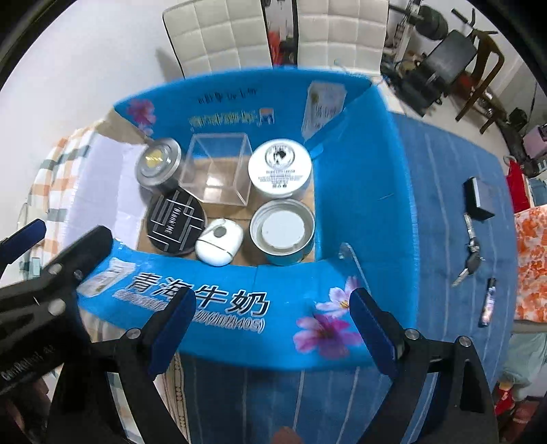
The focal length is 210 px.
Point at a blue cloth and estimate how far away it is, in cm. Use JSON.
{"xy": [234, 404], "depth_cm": 19.4}
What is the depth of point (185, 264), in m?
0.22
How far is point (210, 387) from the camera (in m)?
0.20
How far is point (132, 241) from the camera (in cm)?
24.1
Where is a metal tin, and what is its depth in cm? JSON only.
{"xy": [282, 227], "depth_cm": 20.7}
